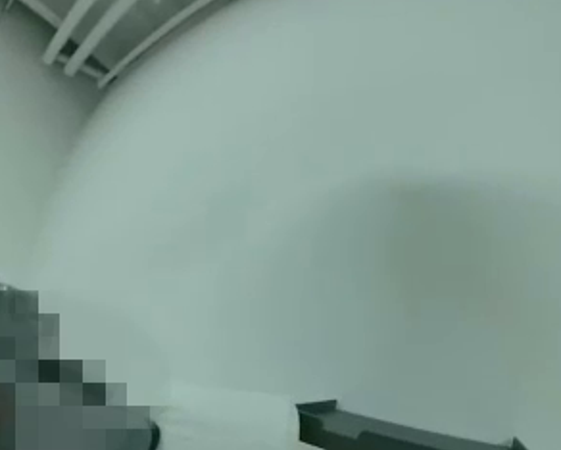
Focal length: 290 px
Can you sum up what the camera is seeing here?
Mostly a blurry, pale green-grey surface with a soft shadow on the right, some light-coloured bars at the top left, a pixelated patch at the lower left, and white and dark parts along the bottom edge.
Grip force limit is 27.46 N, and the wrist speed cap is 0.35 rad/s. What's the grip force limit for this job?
The grip force limit is 27.46 N.
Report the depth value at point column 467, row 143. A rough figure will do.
Looks like 12in.
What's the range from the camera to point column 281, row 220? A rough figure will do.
It's about 15in away.
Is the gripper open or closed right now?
Can't tell from this view.
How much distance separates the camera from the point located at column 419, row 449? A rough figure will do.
It's about 4in away.
